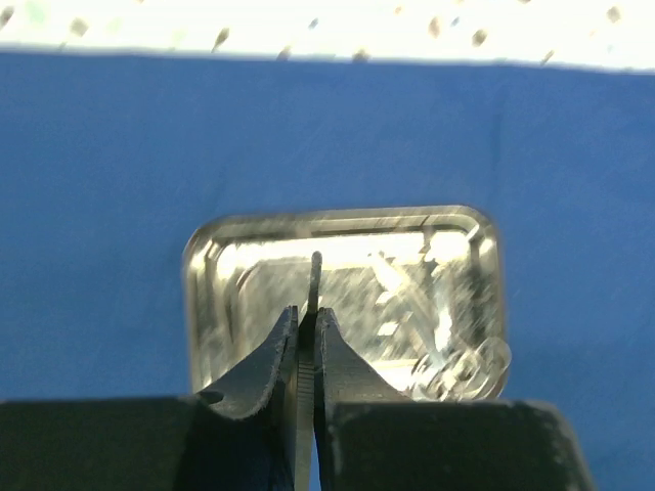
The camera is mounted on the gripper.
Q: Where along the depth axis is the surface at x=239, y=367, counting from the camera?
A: 0.091 m
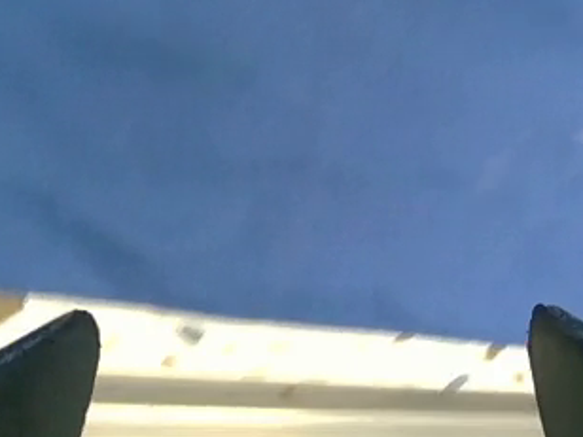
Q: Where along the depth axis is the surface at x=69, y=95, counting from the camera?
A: 0.250 m
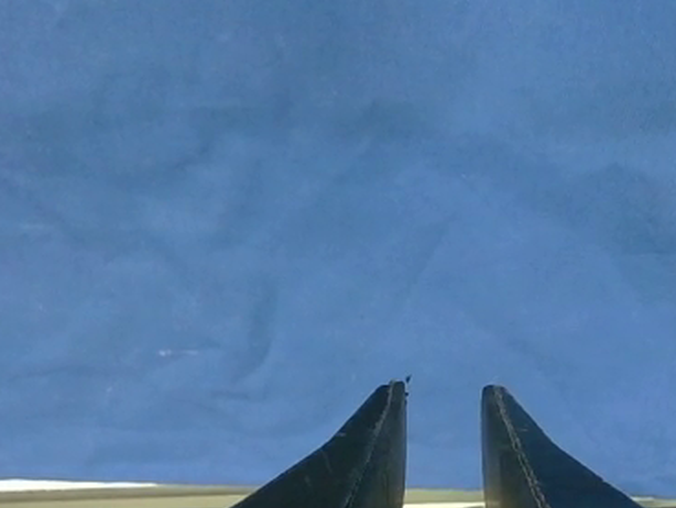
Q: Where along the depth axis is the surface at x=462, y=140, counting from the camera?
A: 0.207 m
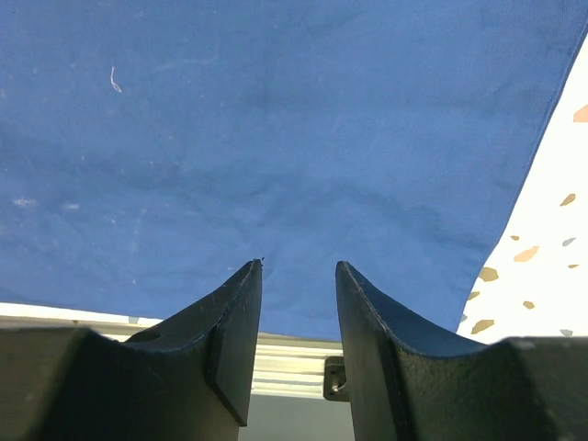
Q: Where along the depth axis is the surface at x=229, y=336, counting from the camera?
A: 0.082 m
